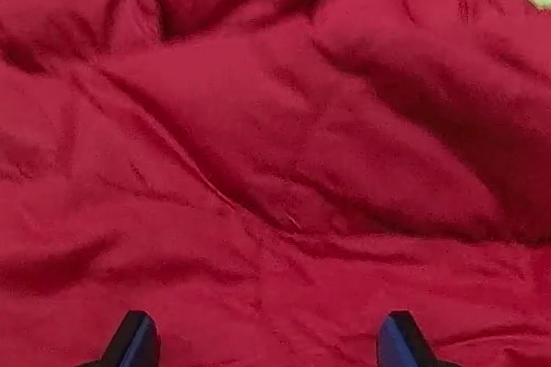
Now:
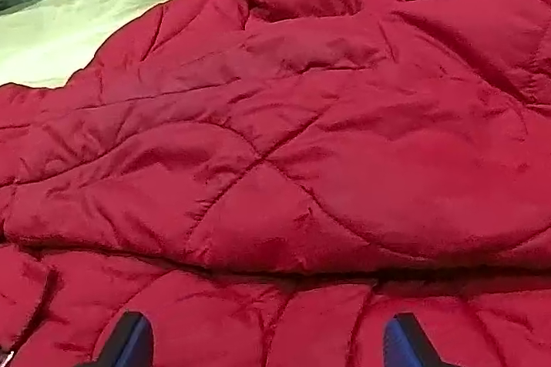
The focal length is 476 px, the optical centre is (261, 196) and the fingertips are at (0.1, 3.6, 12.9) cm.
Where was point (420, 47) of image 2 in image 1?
[114, 140]
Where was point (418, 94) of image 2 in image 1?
[73, 235]
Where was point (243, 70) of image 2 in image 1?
out of view
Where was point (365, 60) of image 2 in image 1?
[29, 166]
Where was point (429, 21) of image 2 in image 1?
[143, 91]
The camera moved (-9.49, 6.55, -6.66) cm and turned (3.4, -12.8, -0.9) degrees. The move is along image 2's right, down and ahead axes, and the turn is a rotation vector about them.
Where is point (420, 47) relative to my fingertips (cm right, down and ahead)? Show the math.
Match in image 1: (114, 140)
Lens distortion: too large to triangulate
Depth ≈ 22.6 cm
Right of the camera ≈ 8.1 cm
Down from the camera ≈ -7.7 cm
From the fingertips = (right, down, depth) - fingertips = (8.1, -7.7, 22.6) - (0.1, 3.6, 12.9) = (8.0, -11.3, 9.7) cm
Between the fingers? no
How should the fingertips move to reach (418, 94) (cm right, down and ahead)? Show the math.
Match in image 1: (73, 235)
Lens distortion: large, but it has little effect on this depth
With the camera's turn undone = (73, 235) rotated by (-3.4, 12.8, 0.9) degrees = (186, 259)
Shift in x = 186 - 418 = -232 px
Pixels from centre = 186 - 261 = -75 px
Depth = (focal length × move right - pixels from centre × move ahead) / shift = (476 × (-9.49) - (-75) × (-6.66)) / (-232) = (-4517.24 - 499.5) / (-232) = -5016.74 / (-232) = 21.6 cm
Right of the camera ≈ 7.5 cm
Down from the camera ≈ -4.9 cm
From the fingertips = (right, down, depth) - fingertips = (7.5, -4.9, 21.6) - (0.1, 3.6, 12.9) = (7.4, -8.5, 8.7) cm
Between the fingers? no
